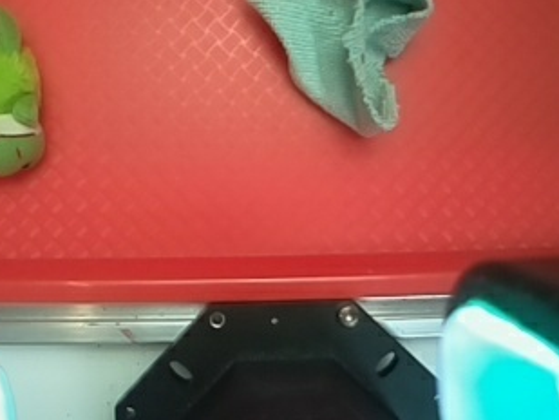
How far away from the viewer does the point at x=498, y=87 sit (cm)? The estimated depth of the point at x=498, y=87 from the camera is 29.1 cm.
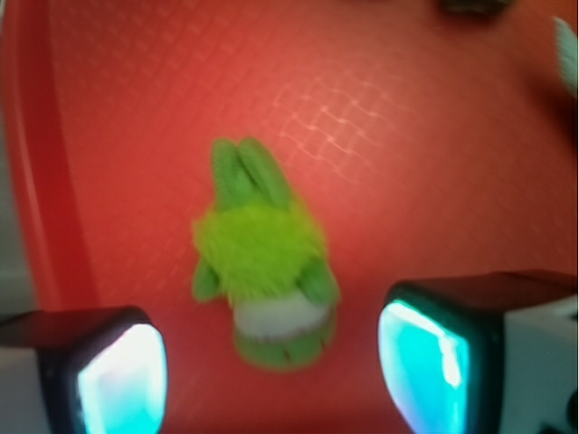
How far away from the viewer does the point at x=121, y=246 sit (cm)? The estimated depth of the point at x=121, y=246 from the camera is 11.7 cm.
